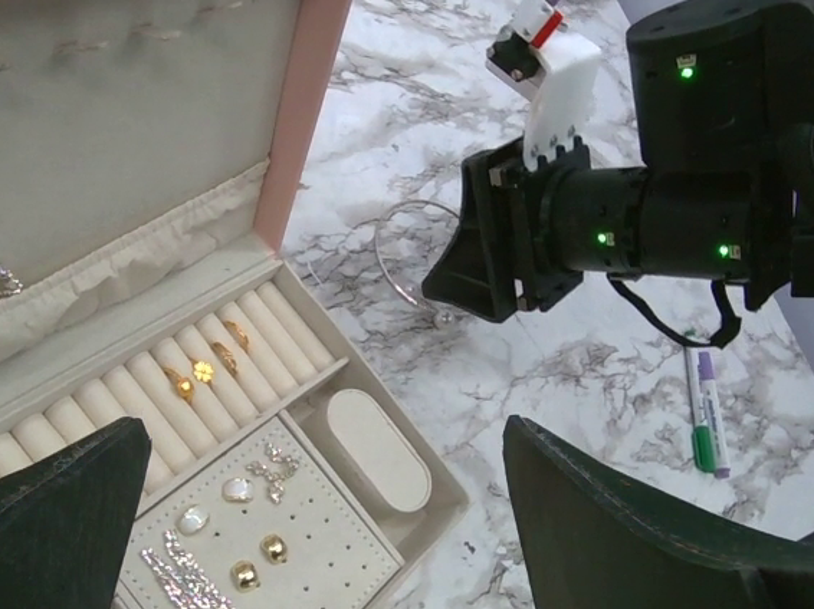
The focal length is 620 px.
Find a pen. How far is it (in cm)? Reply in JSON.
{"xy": [701, 434], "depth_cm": 54.9}
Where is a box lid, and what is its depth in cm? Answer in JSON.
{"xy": [117, 114], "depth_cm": 20.9}
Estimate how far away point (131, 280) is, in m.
0.273
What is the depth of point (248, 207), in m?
0.313
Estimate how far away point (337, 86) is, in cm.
52.7
